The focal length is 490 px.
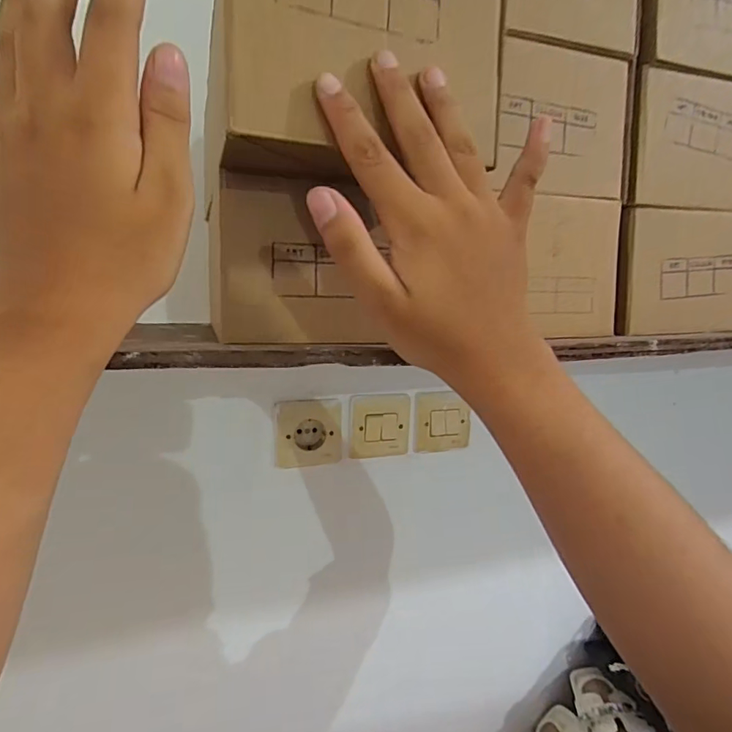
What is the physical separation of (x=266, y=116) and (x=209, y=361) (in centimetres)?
11.3

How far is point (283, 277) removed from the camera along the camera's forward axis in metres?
0.29

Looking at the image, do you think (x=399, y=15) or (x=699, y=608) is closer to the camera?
(x=699, y=608)

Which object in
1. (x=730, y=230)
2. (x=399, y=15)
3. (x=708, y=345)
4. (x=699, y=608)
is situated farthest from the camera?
(x=730, y=230)

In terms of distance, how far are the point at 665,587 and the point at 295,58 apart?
0.28m

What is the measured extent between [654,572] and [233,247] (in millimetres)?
262

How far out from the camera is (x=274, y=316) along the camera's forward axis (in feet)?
0.94

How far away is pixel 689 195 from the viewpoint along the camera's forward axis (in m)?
0.38

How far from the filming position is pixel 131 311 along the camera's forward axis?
19.5cm

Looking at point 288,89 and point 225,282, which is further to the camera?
point 225,282

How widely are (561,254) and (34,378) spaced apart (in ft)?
1.04

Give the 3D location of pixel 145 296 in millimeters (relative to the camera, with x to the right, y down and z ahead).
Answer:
(-89, -28, 197)

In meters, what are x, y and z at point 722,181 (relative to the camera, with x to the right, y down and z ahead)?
(0.277, -0.144, 0.383)

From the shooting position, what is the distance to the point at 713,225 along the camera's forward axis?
38.5cm

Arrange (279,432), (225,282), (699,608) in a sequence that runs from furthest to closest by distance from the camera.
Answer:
(279,432) > (225,282) > (699,608)

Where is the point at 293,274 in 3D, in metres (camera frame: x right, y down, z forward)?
(-0.043, -0.054, 0.290)

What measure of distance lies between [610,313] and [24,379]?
36.1 cm

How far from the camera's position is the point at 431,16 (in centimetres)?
23.6

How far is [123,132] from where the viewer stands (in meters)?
0.18

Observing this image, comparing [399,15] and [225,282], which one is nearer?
[399,15]

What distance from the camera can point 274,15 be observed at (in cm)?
21.3

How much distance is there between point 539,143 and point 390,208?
0.268 feet

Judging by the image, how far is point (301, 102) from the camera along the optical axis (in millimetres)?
222
